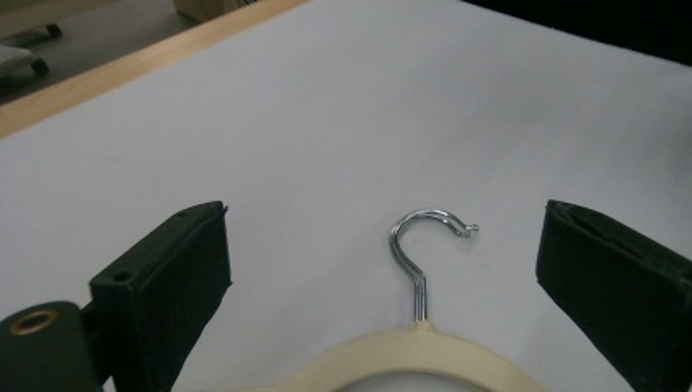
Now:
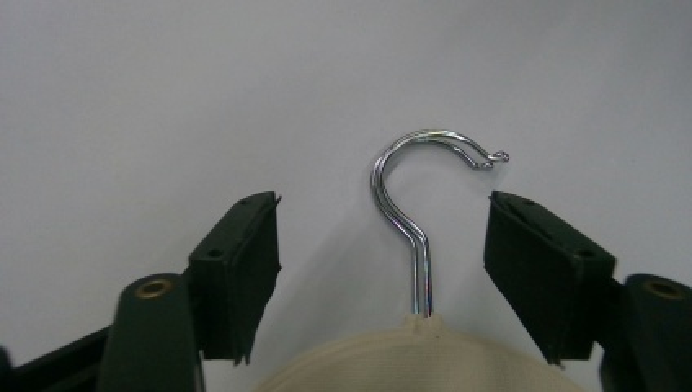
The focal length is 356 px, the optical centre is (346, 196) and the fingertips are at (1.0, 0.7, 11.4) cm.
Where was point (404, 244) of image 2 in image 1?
[410, 281]
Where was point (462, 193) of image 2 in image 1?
[450, 251]
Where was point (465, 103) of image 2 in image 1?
[452, 192]
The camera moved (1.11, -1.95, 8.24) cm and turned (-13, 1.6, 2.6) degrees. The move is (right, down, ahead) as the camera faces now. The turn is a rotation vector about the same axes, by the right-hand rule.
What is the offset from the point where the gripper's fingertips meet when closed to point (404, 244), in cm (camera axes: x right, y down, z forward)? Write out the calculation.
Match in image 1: (410, 281)
Lens distortion: small
With the camera's turn undone = (410, 281) rotated by (13, -1.6, -2.6) degrees = (400, 196)
Parallax in y = 196 − 244 = -48 px
Pixels from centre = 196 − 196 = 0 px
Depth = (focal length × move down − pixels from centre × move ahead) ÷ parallax = (356 × (-1.95) − 0 × 8.24) ÷ (-48) = (-694.2 − 0) ÷ (-48) = -694.2 ÷ (-48) = 14.5 cm
Right of the camera = (x − centre x) × depth ÷ focal length = (404 − 346) × 14.5 ÷ 356 = 2.4 cm
Down from the camera = (y − centre y) × depth ÷ focal length = (244 − 196) × 14.5 ÷ 356 = 2.0 cm
From the fingertips = (right, down, depth) − fingertips = (2.4, 2.0, 14.5) − (1.0, 0.7, 11.4) = (1.4, 1.3, 3.1) cm
Between the fingers? no
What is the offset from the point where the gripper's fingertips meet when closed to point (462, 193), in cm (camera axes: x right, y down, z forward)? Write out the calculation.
Match in image 1: (450, 251)
Lens distortion: small
With the camera's turn undone = (450, 251) rotated by (13, -1.6, -2.6) degrees = (439, 165)
Parallax in y = 165 − 193 = -28 px
Pixels from centre = 165 − 196 = -31 px
Depth = (focal length × move down − pixels from centre × move ahead) ÷ parallax = (356 × (-1.95) − (-31) × 8.24) ÷ (-28) = (-694.2 − (-255.44)) ÷ (-28) = -438.76 ÷ (-28) = 15.7 cm
Right of the camera = (x − centre x) × depth ÷ focal length = (462 − 346) × 15.7 ÷ 356 = 5.1 cm
Down from the camera = (y − centre y) × depth ÷ focal length = (193 − 196) × 15.7 ÷ 356 = -0.1 cm
From the fingertips = (right, down, depth) − fingertips = (5.1, -0.1, 15.7) − (1.0, 0.7, 11.4) = (4.1, -0.8, 4.3) cm
Between the fingers? no
